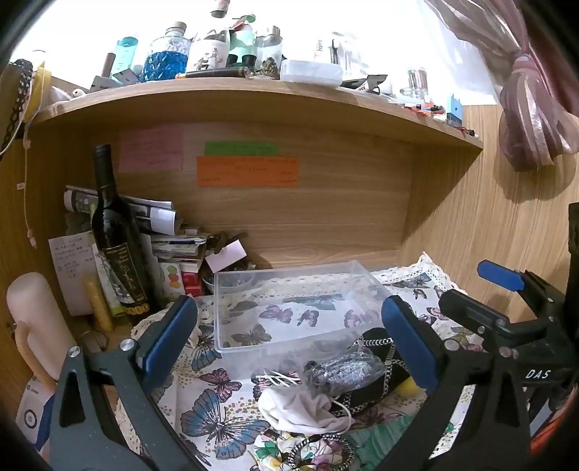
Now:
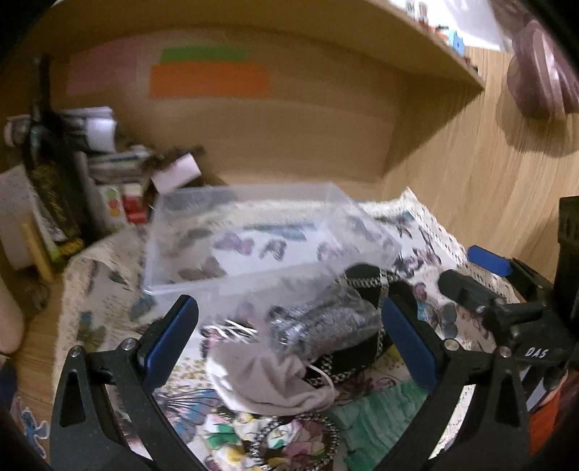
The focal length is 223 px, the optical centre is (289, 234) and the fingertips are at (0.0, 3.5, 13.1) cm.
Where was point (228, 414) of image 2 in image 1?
[273, 435]
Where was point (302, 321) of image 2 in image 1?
[328, 370]
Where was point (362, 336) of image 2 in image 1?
[372, 378]
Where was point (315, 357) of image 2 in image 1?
[338, 395]
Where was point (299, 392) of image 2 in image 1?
[326, 418]
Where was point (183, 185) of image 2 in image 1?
[232, 264]
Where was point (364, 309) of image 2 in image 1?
[373, 361]
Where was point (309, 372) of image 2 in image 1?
[333, 406]
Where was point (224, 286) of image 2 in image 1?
[270, 347]
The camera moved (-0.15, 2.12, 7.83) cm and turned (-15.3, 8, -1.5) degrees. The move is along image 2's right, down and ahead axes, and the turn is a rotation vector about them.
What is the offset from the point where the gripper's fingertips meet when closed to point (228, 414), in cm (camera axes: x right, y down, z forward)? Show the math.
Same point in image 1: (273, 435)
Lens distortion: too large to triangulate
Estimated depth ≈ 11.7 cm
Right of the camera ≈ -4.4 cm
Down from the camera ≈ 12.9 cm
From the fingertips = (right, down, depth) - fingertips = (-4.4, 12.9, 11.7) - (0.0, 3.5, 13.1) = (-4.4, 9.4, -1.4) cm
Between the fingers? no
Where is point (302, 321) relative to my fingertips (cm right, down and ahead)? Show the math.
Same point in image 1: (328, 370)
Lens distortion: too large to triangulate
Estimated depth ≈ 14.3 cm
Right of the camera ≈ 0.9 cm
Down from the camera ≈ 5.8 cm
From the fingertips = (right, down, depth) - fingertips = (0.9, 5.8, 14.3) - (0.0, 3.5, 13.1) = (0.9, 2.3, 1.2) cm
Between the fingers? no
